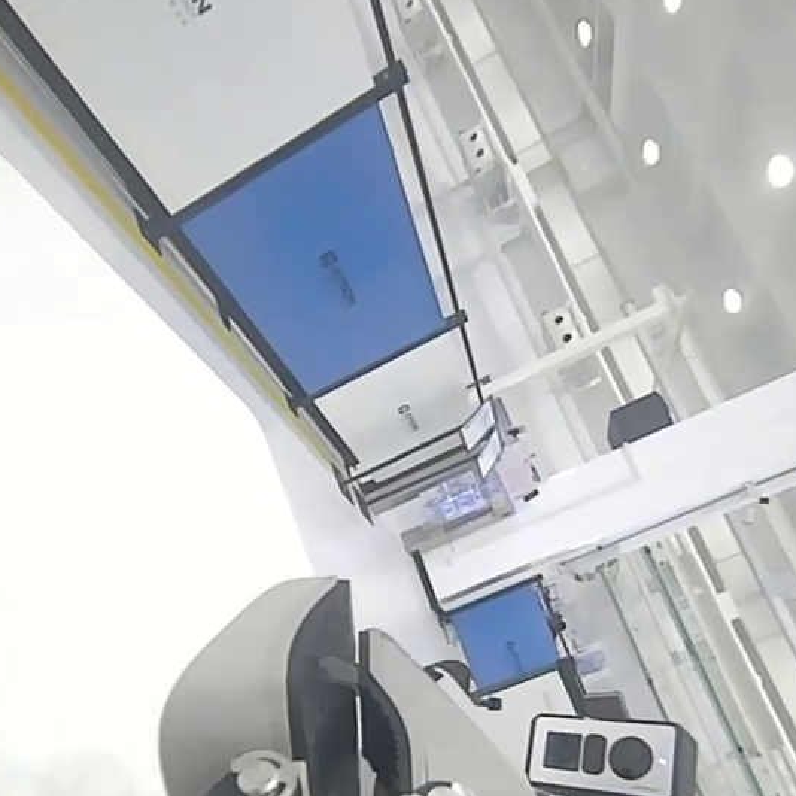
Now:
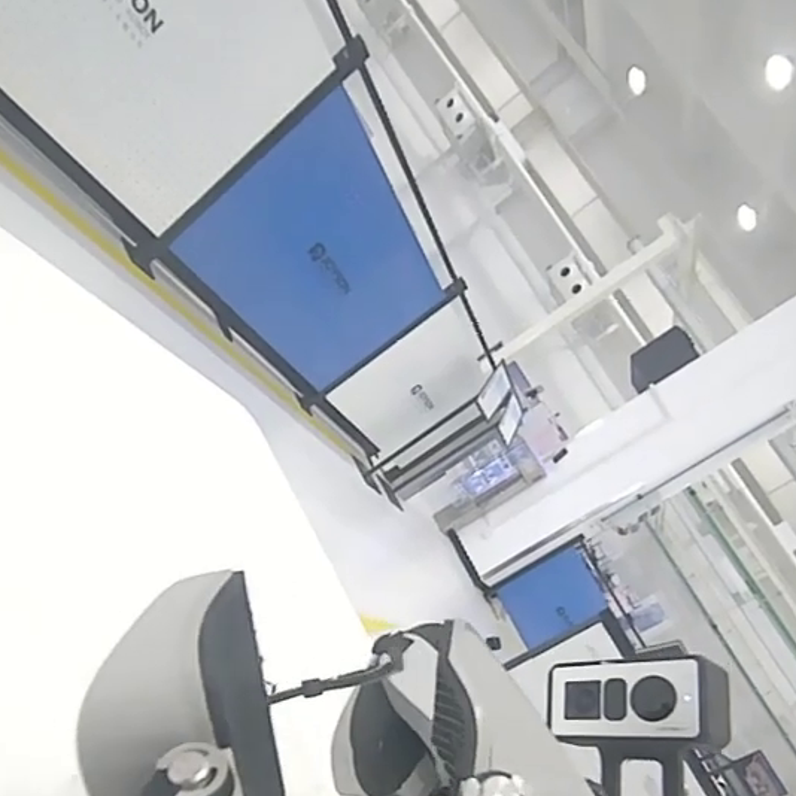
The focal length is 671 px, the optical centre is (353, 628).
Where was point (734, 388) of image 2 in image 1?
[700, 459]
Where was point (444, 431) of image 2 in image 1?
[425, 454]
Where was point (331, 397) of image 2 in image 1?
[319, 402]
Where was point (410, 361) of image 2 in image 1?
[402, 381]
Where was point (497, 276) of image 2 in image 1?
[494, 312]
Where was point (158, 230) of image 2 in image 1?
[173, 208]
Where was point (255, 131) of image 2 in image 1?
[285, 131]
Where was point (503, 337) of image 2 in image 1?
[492, 372]
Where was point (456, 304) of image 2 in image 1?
[455, 334]
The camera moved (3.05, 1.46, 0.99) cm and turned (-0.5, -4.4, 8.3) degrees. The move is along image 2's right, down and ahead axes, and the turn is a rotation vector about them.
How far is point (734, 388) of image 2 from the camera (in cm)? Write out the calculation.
In image 1: (700, 459)
Lens distortion: small
Without the rotation = (700, 459) rotated by (0.5, 4.4, -8.3) degrees = (739, 391)
Disparity in x = 739 - 734 = 5 px, too small to triangulate
Estimated depth: about 341.4 cm
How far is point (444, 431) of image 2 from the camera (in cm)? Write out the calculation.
In image 1: (425, 454)
Lens distortion: small
Without the rotation = (425, 454) rotated by (0.5, 4.4, -8.3) degrees = (451, 434)
Disparity in x = 451 - 444 = 7 px, too small to triangulate
Estimated depth: about 407.5 cm
